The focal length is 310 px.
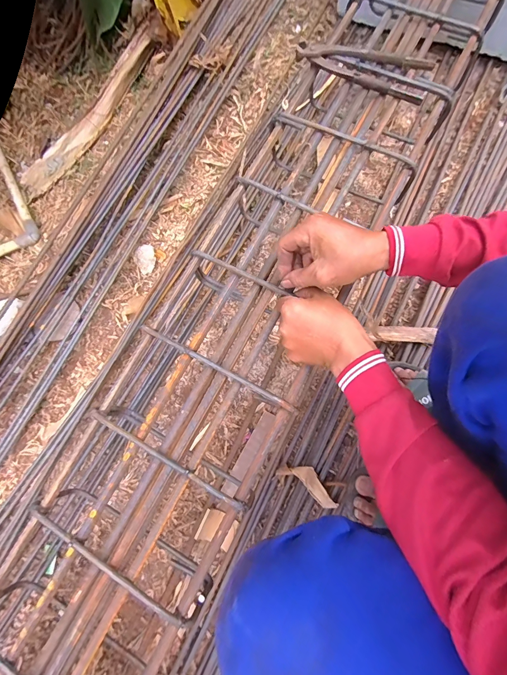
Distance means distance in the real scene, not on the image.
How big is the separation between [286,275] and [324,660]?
0.349 meters

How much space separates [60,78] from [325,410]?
106.7 centimetres

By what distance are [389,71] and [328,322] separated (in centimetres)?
44.6

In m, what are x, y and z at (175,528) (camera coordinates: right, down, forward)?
(-0.148, 0.364, 0.598)

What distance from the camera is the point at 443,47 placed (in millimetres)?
763

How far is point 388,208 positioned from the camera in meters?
0.470

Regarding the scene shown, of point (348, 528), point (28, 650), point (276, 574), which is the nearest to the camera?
point (276, 574)

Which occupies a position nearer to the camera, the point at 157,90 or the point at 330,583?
the point at 330,583

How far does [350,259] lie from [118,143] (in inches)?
28.46

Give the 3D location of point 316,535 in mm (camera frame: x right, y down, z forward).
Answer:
(54, 172, 272)

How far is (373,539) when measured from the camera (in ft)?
0.917

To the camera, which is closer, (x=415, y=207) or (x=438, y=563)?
(x=438, y=563)

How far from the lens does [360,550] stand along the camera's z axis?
265 mm

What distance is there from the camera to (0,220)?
0.762 metres

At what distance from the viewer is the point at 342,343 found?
342 mm

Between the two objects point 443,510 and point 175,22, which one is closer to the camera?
point 443,510

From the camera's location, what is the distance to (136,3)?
2.319 feet

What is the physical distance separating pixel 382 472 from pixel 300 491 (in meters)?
0.322

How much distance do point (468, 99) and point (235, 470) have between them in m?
1.008

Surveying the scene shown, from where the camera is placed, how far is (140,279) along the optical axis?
2.318 feet

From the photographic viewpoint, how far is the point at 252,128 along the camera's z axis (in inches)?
29.03

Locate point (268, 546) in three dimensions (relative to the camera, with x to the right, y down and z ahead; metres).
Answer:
(0.013, 0.179, 0.269)

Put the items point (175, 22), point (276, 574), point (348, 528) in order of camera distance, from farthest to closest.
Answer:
point (175, 22) > point (348, 528) > point (276, 574)
